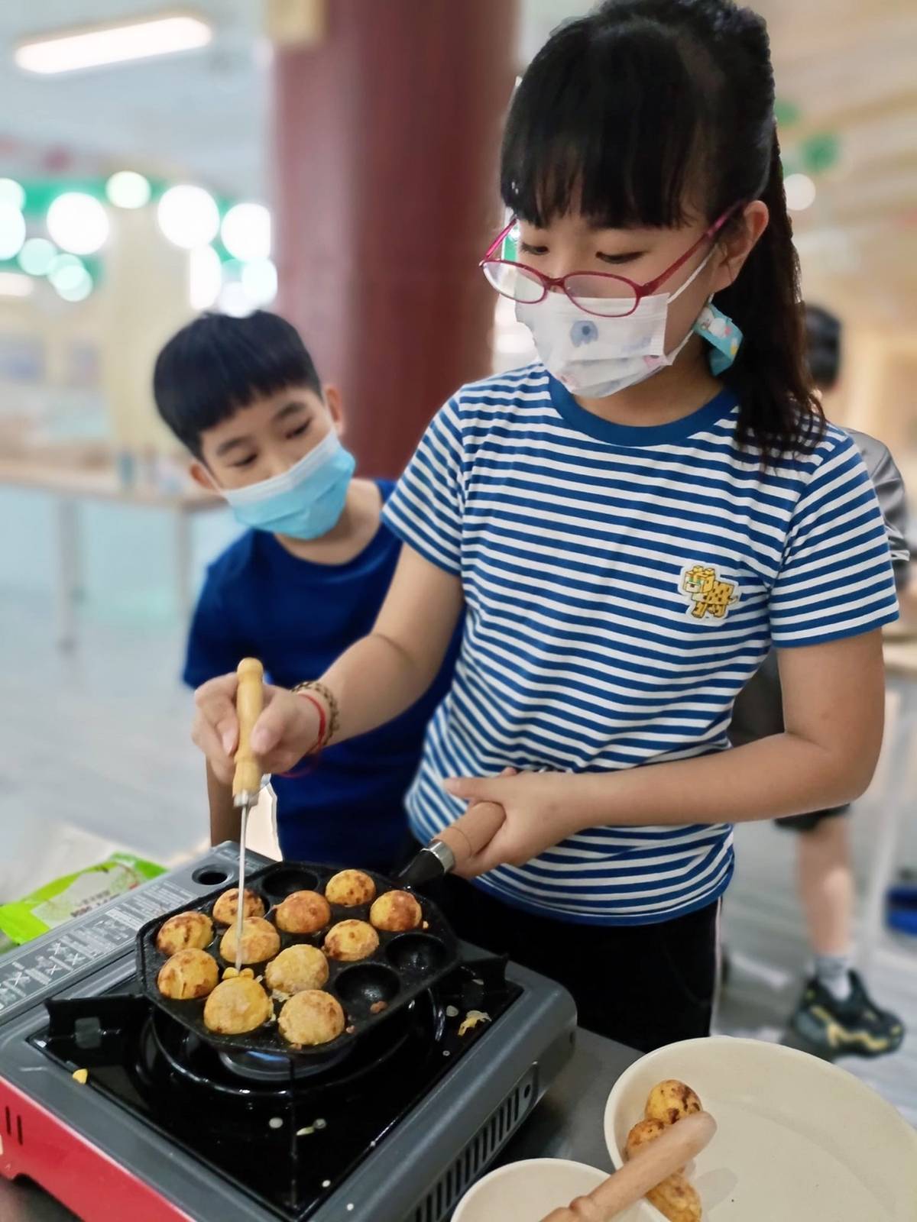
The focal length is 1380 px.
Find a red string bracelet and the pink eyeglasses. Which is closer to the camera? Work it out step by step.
Red string bracelet: pixel (318, 739), depth ~ 91.9 cm
Pink eyeglasses: pixel (584, 282), depth ~ 82.4 cm
Comparison: 82.4 < 91.9
Closer: pink eyeglasses
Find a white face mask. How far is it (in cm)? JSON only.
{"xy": [602, 341], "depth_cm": 84.5}
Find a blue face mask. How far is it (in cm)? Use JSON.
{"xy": [299, 494], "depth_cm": 118.7}
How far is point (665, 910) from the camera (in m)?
0.937
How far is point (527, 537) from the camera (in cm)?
91.2
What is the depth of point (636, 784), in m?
0.860
